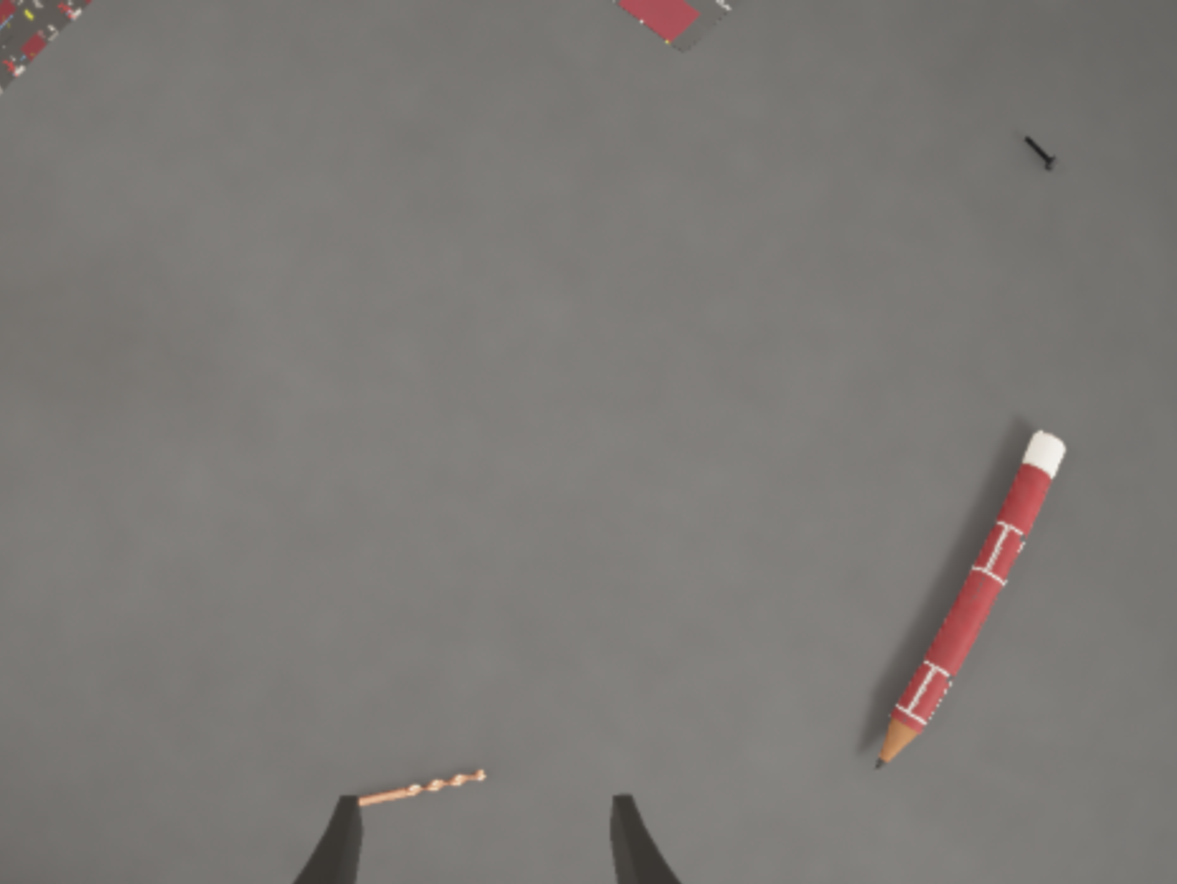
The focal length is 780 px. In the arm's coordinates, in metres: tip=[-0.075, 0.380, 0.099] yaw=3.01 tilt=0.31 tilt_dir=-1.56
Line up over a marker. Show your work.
Marker: at (975, 596)
Going straight down, the gripper lands at: (501, 660)
Gap right in the image ≈ 0.166 m
Gap up in the image ≈ 0.018 m
Image right, in the arm's axes = (cos(yaw), sin(yaw)) = (cos(3.01), sin(3.01)) = (-0.991, 0.131)
Image up, in the arm's axes = (-sin(yaw), cos(yaw)) = (-0.131, -0.991)
Move = gap right × image right + gap up × image up = 0.166 × (-0.991, 0.131) + 0.018 × (-0.131, -0.991) = (-0.167, 0.004) m
Goal = tip + move = (-0.075, 0.380) + (-0.167, 0.004) = (-0.242, 0.384) m
Distance to move = √((-0.167)² + 0.004²) = 0.167 m
Lined up to begin with (within 0.02 m)? 0.167 ≥ 0.02, so no
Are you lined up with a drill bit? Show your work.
Drill bit: at (418, 789)
Going straight down, the gripper lands at: (501, 660)
Gap right in the image ≈ -0.028 m
Gap up in the image ≈ -0.046 m
Image right, in the arm's axes = (cos(yaw), sin(yaw)) = (cos(3.01), sin(3.01)) = (-0.991, 0.131)
Image up, in the arm's axes = (-sin(yaw), cos(yaw)) = (-0.131, -0.991)
Move = gap right × image right + gap up × image up = -0.028 × (-0.991, 0.131) + (-0.046) × (-0.131, -0.991) = (0.034, 0.042) m
Goal = tip + move = (-0.075, 0.380) + (0.034, 0.042) = (-0.041, 0.422) m
Distance to move = √(0.034² + 0.042²) = 0.054 m
Lined up (within 0.02 m)? 0.054 ≥ 0.02, so no
